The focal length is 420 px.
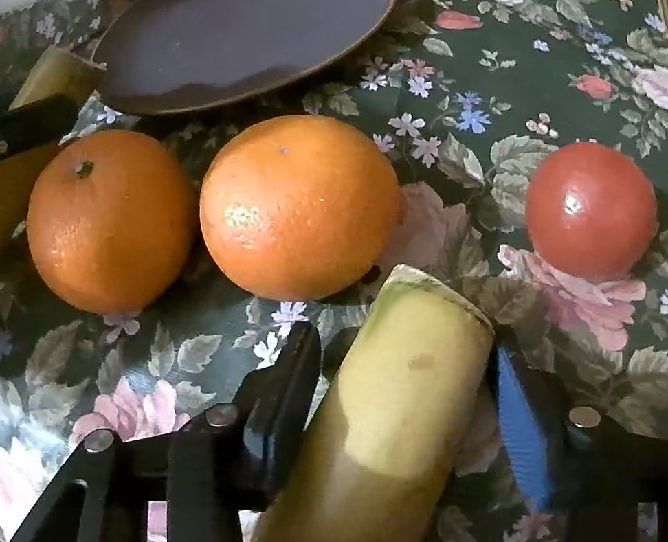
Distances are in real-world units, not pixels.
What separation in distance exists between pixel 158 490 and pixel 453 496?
7.5cm

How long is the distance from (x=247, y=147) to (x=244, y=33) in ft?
0.48

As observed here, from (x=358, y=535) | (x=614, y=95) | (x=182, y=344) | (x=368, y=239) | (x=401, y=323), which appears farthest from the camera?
(x=614, y=95)

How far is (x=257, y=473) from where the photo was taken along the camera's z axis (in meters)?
0.07

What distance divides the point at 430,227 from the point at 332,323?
0.05m

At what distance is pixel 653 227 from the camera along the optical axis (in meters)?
0.11

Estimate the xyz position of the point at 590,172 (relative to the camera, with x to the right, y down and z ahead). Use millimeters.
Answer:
(76, -29, 108)

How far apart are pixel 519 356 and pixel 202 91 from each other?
18.7 cm

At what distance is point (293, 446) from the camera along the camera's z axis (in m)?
0.09

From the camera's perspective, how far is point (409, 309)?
10.1 cm

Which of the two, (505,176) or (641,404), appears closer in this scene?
(641,404)

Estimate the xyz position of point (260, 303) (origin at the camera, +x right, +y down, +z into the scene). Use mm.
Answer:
(-25, 11, 145)

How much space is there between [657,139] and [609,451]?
172 mm

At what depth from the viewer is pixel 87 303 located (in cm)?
12.7

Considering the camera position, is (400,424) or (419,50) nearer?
(400,424)

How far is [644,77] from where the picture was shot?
0.562 ft

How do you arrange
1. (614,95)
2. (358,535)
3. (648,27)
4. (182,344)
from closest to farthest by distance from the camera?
1. (358,535)
2. (182,344)
3. (614,95)
4. (648,27)

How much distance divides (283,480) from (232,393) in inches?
2.37

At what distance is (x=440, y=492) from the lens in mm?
90

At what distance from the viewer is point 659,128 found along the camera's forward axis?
0.16 metres

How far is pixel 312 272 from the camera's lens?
0.12m

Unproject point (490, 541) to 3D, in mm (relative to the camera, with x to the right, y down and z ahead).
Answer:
(39, 76, 94)
